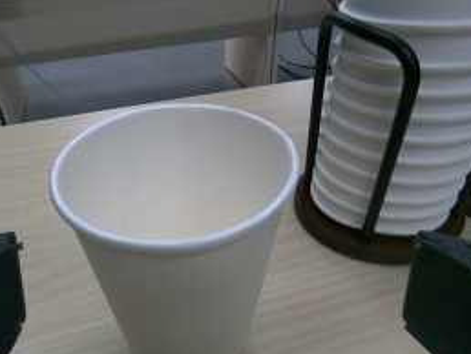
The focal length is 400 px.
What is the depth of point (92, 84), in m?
2.052
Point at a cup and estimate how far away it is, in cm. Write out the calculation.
Position in the image: (172, 179)
Edge pixels: (124, 337), (195, 105)
Apparent span = sqrt((195 - 124)^2 + (337 - 105)^2) = 243 px
True span ≈ 10.3 cm
Distance from the camera = focal length * true span / apparent span = 400 * 10.3 / 243 = 17.0 cm
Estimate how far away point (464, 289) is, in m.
0.064
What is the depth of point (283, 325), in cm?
20.7
